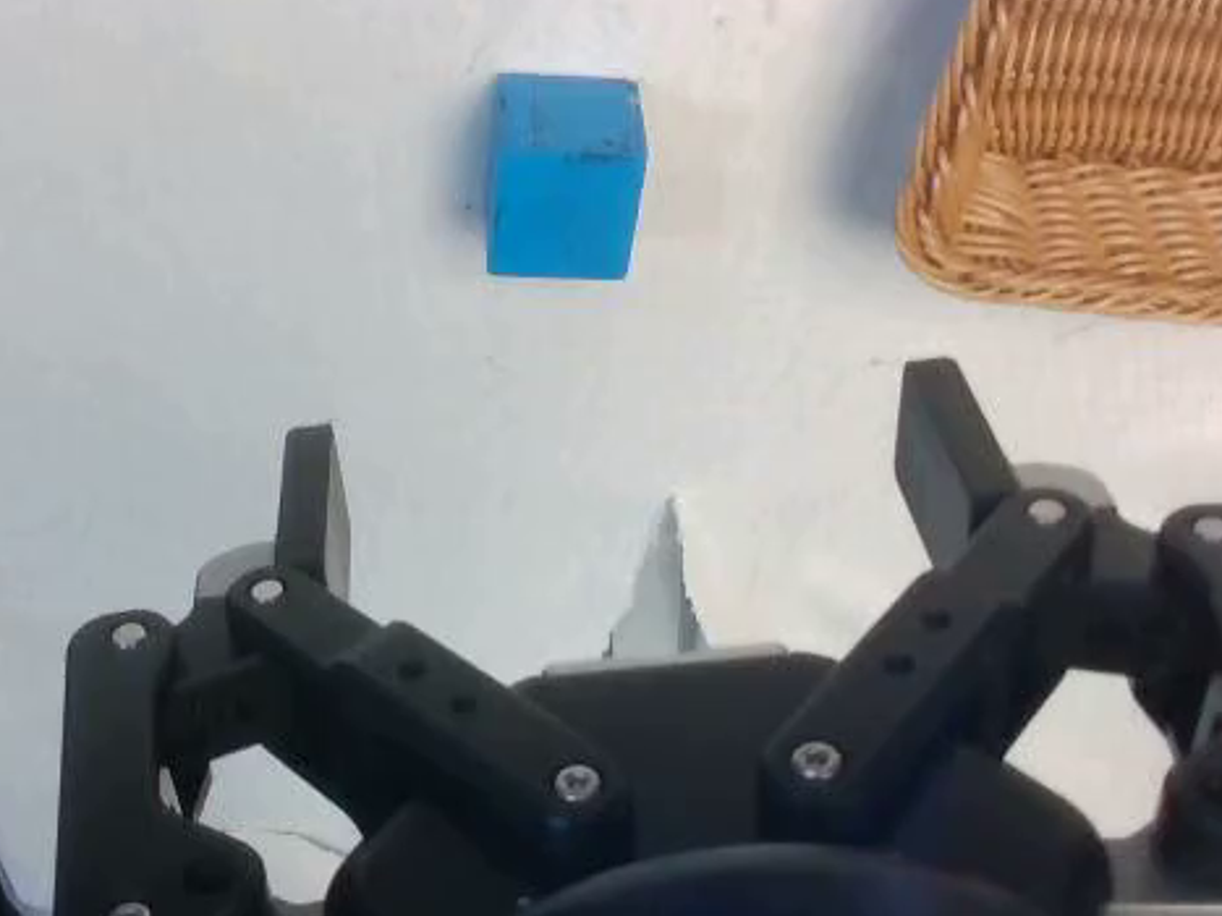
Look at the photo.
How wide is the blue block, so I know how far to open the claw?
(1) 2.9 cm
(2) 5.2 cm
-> 2
